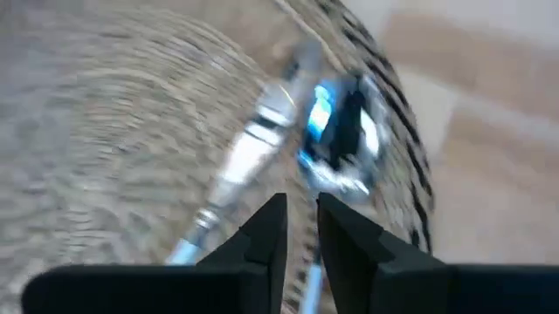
[INFO] lens-to-spoon at <261, 131> distance: 0.168m
[INFO] the spoon at <261, 131> left-right relation to gripper: left
[INFO] wrist image vertical delta from the gripper's centerline to the spoon at <261, 131>: 0.011m up
